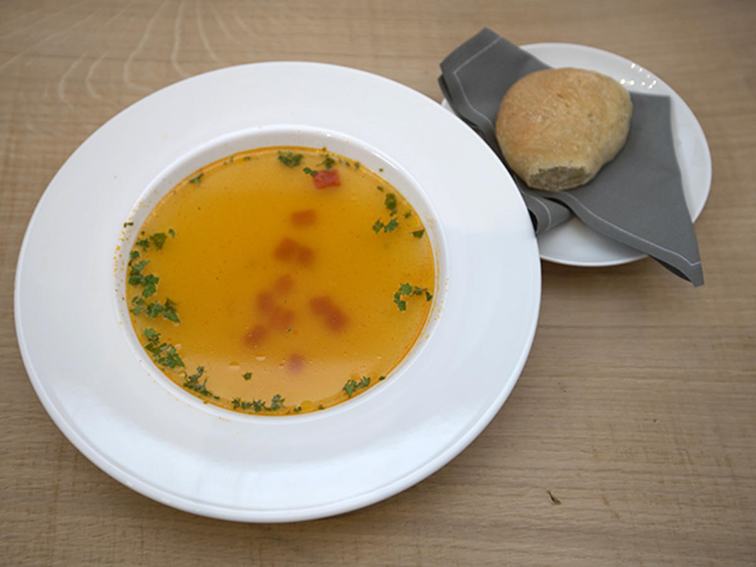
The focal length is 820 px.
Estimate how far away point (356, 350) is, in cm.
42.3
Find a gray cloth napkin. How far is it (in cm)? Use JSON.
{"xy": [615, 189], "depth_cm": 47.2}
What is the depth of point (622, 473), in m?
0.421
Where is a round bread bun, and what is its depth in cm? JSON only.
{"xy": [562, 126], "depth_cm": 45.9}
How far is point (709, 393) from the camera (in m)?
0.442
